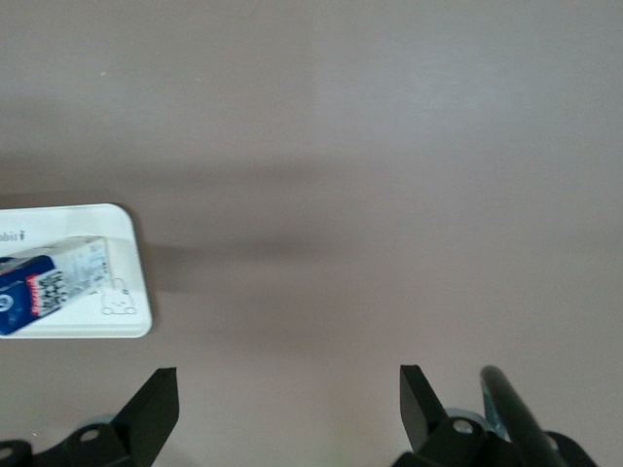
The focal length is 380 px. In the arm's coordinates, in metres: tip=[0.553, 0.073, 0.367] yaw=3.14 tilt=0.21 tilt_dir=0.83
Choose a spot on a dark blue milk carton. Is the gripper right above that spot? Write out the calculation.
Dark blue milk carton: at (44, 277)
Where the gripper would land: (340, 207)
Gap right in the image: about -0.356 m
Gap up in the image: about -0.068 m
Image right, in the arm's axes = (cos(yaw), sin(yaw)) = (cos(3.14), sin(3.14)) = (-1.000, 0.002)
Image up, in the arm's axes = (-sin(yaw), cos(yaw)) = (-0.002, -1.000)
Move = gap right * image right + gap up * image up = -0.356 * (-1.000, 0.002) + (-0.068) * (-0.002, -1.000) = (0.356, 0.067) m
New position = tip + move = (0.553, 0.073) + (0.356, 0.067) = (0.909, 0.140) m
Length of the move = sqrt(0.356^2 + 0.067^2) = 0.362 m
Lined up (within 0.02 m)? 0.362 >= 0.02, so no
